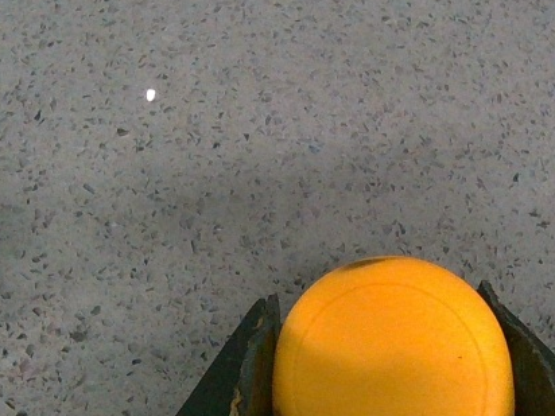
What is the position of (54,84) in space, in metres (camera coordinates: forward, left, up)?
(0.184, 0.074, 0.042)

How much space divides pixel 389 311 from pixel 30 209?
0.413 feet

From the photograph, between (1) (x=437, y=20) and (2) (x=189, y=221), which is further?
(1) (x=437, y=20)

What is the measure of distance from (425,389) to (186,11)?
0.17 meters

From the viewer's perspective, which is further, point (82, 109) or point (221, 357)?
point (82, 109)

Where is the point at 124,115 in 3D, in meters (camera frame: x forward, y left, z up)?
(0.180, 0.050, 0.031)

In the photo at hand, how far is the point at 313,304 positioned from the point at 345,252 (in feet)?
0.26

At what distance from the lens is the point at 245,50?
192 millimetres

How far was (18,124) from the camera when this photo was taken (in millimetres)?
178

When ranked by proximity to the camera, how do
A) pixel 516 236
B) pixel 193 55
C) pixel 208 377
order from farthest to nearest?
pixel 193 55, pixel 516 236, pixel 208 377

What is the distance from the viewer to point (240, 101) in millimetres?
184

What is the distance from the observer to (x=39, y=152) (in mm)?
174

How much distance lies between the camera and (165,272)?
160mm

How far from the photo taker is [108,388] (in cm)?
14.8

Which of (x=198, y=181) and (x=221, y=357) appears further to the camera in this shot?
(x=198, y=181)

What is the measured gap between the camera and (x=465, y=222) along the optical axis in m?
0.17

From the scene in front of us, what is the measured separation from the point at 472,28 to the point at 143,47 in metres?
0.12

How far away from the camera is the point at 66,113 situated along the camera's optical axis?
0.591 feet

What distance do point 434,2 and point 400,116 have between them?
0.182 feet

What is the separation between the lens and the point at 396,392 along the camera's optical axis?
0.253 feet

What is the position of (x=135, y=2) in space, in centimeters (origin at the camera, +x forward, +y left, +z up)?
(19.9, 5.2, 7.6)

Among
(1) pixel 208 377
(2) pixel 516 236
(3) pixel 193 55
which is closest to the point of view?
(1) pixel 208 377
